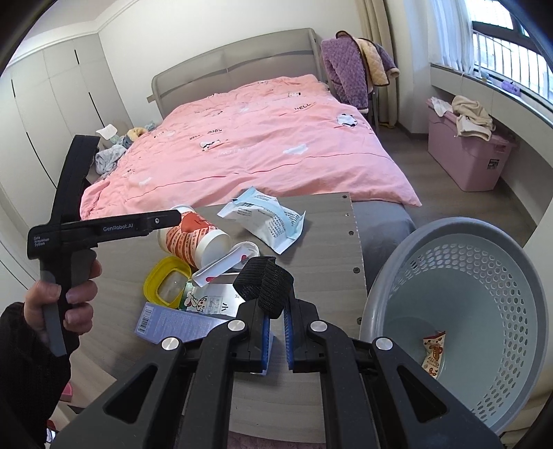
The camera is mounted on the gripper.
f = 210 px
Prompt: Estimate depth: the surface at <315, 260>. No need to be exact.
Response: 24 cm

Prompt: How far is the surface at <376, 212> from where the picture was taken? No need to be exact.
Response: 44 cm

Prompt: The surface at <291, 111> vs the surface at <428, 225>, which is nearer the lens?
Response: the surface at <428, 225>

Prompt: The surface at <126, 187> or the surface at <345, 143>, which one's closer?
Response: the surface at <345, 143>

